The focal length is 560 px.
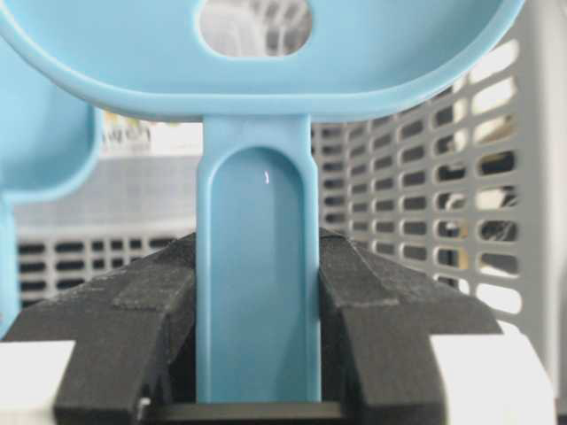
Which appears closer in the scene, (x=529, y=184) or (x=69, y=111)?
(x=529, y=184)

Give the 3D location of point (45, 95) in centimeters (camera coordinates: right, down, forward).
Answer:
(-14.9, -7.4, 36.8)

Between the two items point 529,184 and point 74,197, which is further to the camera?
point 74,197

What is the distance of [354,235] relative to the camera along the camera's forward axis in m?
0.437

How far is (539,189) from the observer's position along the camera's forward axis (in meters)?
0.250

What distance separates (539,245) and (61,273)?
336 mm

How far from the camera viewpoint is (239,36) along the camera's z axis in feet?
1.274

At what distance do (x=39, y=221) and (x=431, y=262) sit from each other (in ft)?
0.816

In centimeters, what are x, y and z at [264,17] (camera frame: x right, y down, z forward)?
(-0.6, -13.3, 39.1)

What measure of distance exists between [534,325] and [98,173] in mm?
271

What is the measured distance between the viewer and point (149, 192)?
0.372 metres

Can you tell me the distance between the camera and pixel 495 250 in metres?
0.278

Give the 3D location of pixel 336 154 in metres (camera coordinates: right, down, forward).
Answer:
(0.052, -0.045, 0.463)

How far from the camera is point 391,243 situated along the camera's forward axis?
389 mm

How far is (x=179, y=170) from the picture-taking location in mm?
374

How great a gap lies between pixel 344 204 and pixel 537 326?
223 mm

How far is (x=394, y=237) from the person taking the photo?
37.7 cm

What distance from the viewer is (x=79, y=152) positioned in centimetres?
36.2

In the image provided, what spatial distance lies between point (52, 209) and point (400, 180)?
228 millimetres

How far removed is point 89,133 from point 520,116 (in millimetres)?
254

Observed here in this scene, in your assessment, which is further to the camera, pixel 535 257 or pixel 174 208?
pixel 174 208
